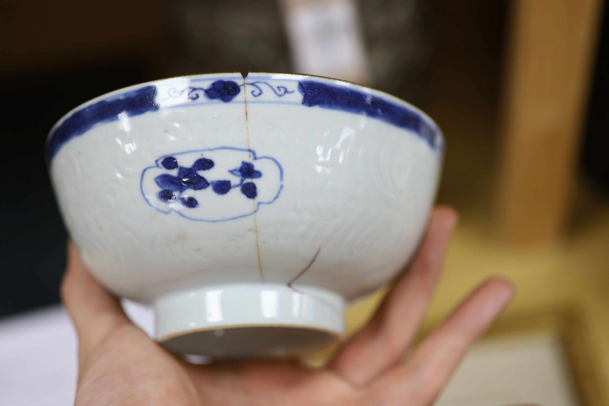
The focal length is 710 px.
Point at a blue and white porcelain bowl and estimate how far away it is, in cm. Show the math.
Position in the image: (244, 203)
Edge pixels: (58, 200), (430, 203)
Span in the image = sqrt((430 - 58)^2 + (203 - 200)^2) = 372 px
Actual span ≈ 14.5 cm
Distance = focal length * actual span / span in the image = 710 * 14.5 / 372 = 27.7 cm
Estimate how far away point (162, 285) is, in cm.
29.6
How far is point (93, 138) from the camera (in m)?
0.275
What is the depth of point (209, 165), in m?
0.263
